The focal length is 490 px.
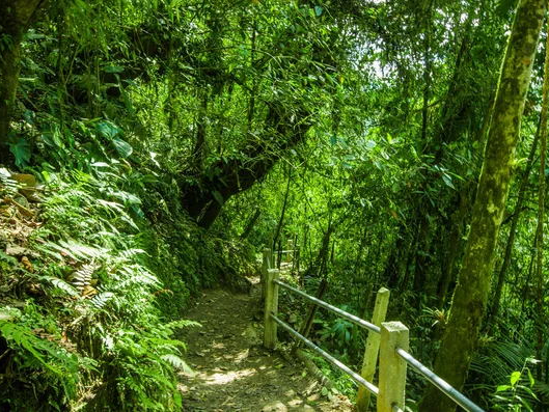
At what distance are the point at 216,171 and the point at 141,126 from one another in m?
2.65

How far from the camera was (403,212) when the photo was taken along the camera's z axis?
25.7ft

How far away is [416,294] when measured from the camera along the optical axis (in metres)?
8.17

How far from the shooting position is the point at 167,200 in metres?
8.86

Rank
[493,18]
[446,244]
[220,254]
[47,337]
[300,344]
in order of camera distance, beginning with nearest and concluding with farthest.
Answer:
1. [47,337]
2. [300,344]
3. [493,18]
4. [446,244]
5. [220,254]

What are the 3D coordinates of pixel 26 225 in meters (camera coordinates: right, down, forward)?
(-1.64, 0.13, 3.31)

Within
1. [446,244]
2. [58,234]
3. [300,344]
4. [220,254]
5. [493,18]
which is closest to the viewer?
[58,234]

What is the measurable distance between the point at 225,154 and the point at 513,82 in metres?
4.50

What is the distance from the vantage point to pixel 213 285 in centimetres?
958

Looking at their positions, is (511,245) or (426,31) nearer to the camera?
(511,245)

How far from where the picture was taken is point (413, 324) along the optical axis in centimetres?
773

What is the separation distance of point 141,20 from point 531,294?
6671mm

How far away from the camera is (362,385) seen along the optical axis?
3.72m

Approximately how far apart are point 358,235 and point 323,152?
7.29 ft

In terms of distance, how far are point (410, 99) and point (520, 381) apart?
4494 mm

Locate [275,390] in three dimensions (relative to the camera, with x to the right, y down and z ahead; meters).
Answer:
(0.01, 1.75, 4.68)

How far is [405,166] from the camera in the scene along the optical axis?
21.8 feet

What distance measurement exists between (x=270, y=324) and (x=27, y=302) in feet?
11.4

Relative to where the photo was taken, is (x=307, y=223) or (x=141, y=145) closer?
(x=141, y=145)

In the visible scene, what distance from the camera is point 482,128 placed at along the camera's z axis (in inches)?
273

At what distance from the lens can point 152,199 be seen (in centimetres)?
795

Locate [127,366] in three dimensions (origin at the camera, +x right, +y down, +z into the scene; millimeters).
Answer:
(-853, 932, 2883)
